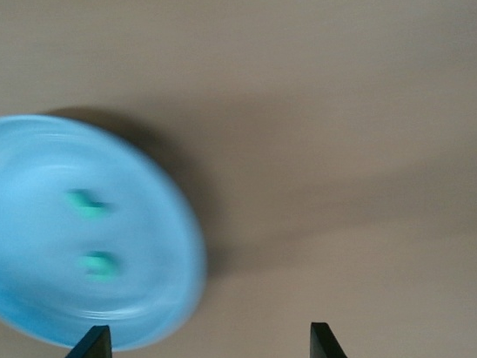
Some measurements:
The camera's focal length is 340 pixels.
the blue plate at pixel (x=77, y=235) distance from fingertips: 15.2 centimeters
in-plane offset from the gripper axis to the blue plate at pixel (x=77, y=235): left 11.1 centimeters and up 2.9 centimeters
